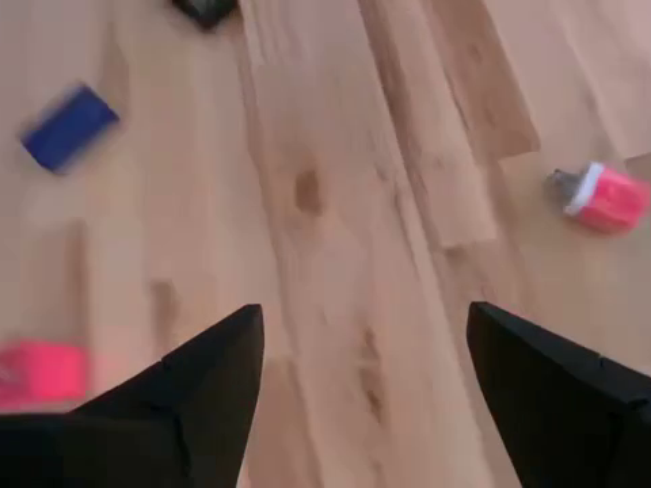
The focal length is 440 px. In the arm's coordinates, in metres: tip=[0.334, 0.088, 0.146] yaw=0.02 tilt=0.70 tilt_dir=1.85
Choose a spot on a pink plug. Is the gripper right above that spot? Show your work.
Pink plug: at (609, 198)
Going straight down, the gripper lands at: (406, 355)
Error right in the picture ≈ 0.115 m
Error up in the picture ≈ 0.081 m
Picture right, in the arm's axes = (cos(yaw), sin(yaw)) = (cos(0.02), sin(0.02)) = (1.000, 0.020)
Picture up, in the arm's axes = (-sin(yaw), cos(yaw)) = (-0.020, 1.000)
Move = error right × picture right + error up × picture up = 0.115 × (1.000, 0.020) + 0.081 × (-0.020, 1.000) = (0.113, 0.083) m
Goal = tip + move = (0.334, 0.088) + (0.113, 0.083) = (0.447, 0.171) m
Distance to move = √(0.113² + 0.083²) = 0.140 m
Lined up (within 0.02 m)? 0.140 ≥ 0.02, so no
